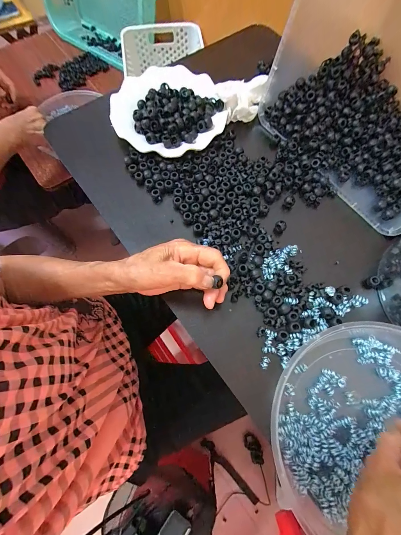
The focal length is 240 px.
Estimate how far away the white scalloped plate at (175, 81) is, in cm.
37.9
